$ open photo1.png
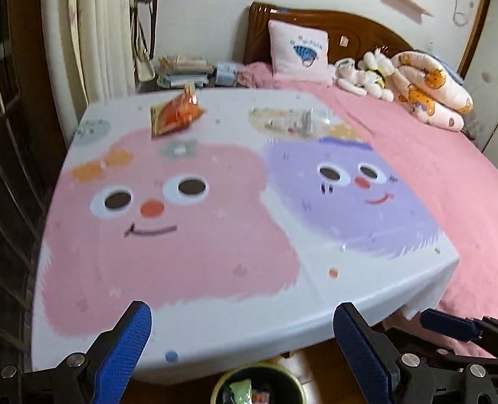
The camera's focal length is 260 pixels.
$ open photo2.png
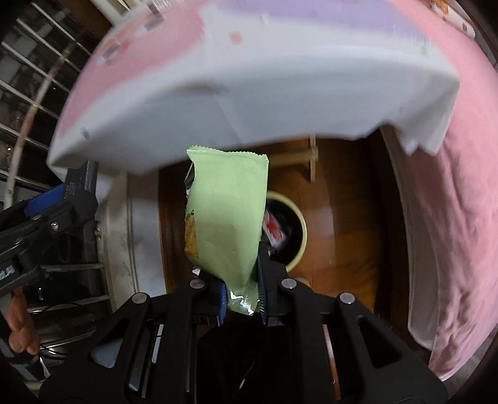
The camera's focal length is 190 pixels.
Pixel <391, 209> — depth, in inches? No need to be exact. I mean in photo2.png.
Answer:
25 inches
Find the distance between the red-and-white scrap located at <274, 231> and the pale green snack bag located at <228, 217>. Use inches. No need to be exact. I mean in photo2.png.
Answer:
23 inches
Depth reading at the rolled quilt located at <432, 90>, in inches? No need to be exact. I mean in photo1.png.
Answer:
60 inches
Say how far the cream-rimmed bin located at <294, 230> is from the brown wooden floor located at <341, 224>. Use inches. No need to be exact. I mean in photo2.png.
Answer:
11 inches
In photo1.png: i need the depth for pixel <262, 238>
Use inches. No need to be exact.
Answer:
16 inches
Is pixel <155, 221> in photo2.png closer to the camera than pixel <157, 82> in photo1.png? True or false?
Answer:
true
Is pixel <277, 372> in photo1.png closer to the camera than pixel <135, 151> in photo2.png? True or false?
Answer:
false
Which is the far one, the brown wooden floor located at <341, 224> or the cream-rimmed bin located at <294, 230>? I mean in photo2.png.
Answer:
the brown wooden floor
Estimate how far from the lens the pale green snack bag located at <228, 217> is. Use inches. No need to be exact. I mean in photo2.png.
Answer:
4 inches
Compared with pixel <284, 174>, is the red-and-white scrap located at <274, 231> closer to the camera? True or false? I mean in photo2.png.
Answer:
true
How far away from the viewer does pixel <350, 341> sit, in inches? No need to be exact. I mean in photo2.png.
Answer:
2 inches
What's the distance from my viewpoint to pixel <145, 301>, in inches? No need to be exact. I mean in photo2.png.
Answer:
3 inches
